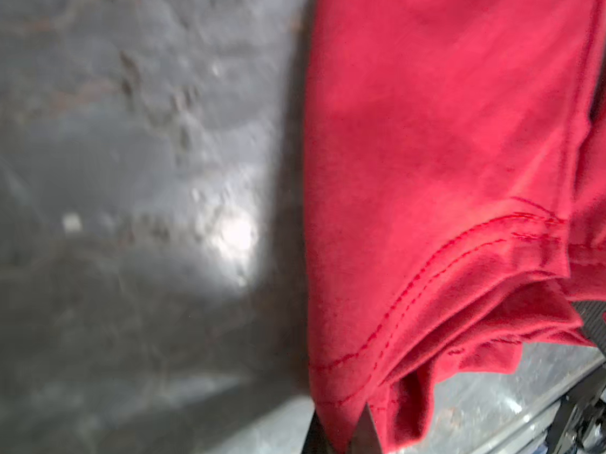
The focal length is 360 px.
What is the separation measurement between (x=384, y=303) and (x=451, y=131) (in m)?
0.043

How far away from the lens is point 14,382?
0.067 m

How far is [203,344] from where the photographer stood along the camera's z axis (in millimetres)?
83

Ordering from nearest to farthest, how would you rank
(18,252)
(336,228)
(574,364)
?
1. (18,252)
2. (336,228)
3. (574,364)

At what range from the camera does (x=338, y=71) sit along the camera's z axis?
69 millimetres

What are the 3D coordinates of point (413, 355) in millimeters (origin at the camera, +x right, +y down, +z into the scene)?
(35, 37, 109)

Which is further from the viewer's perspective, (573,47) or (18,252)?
(573,47)

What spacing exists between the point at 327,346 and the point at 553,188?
0.276ft

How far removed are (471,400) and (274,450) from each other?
0.114m

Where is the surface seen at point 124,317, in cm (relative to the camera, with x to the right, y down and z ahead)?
(-3.3, 1.6, 7.2)

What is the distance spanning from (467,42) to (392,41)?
18 mm

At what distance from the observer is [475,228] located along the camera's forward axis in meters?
0.098

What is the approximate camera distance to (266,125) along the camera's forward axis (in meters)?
0.071

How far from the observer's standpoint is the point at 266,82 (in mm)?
68

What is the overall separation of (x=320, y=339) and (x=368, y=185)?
37mm

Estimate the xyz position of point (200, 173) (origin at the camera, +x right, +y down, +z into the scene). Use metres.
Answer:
(-0.018, -0.009, 0.069)

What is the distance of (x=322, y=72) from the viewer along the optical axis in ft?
0.226

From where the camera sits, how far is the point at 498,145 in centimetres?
8.8

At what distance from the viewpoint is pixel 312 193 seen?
7.8 centimetres

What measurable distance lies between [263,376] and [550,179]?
0.328 ft

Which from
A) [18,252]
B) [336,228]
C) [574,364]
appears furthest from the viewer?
[574,364]

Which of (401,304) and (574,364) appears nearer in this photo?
(401,304)

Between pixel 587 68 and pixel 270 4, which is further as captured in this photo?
pixel 587 68
